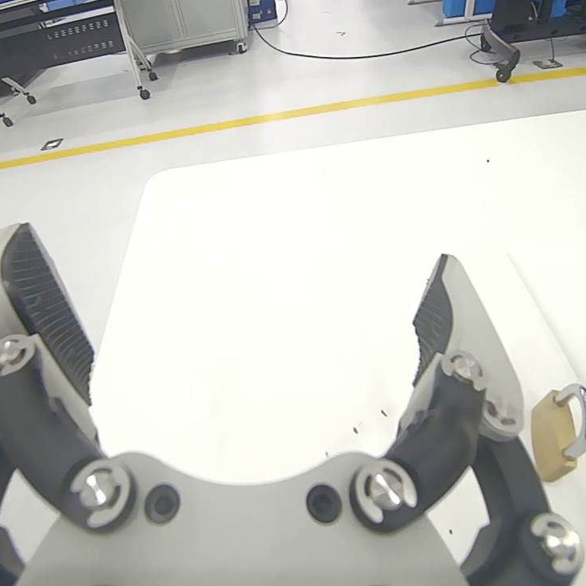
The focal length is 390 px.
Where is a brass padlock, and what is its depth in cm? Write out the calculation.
Location: (557, 446)
Edge pixels: (562, 389), (567, 473)
Apparent span = √((567 − 562)² + (473 − 389)²) = 84 px
Real span ≈ 4.6 cm
Distance from the camera = focal length × real span / apparent span = 390 × 4.6 / 84 = 21.4 cm
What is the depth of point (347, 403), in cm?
27.5
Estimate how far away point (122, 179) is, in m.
1.980
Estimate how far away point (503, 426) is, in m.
0.078
